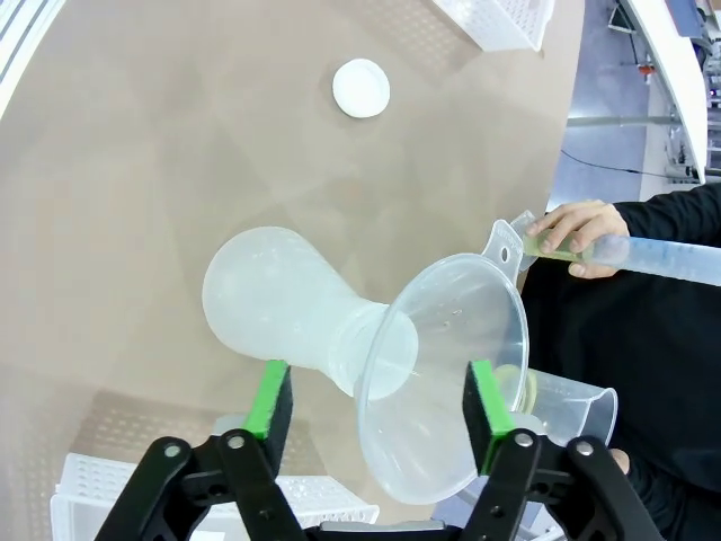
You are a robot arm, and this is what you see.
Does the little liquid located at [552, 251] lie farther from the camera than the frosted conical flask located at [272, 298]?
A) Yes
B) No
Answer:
A
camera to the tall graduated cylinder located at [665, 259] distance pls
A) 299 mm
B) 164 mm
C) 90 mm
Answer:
A
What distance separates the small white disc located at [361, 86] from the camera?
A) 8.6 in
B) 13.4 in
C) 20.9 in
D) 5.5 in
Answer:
B
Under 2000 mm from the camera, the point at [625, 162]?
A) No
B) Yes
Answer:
A
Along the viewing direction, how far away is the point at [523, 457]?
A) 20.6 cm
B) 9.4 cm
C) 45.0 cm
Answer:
B
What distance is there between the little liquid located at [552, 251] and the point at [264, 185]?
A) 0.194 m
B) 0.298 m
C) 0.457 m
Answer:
B
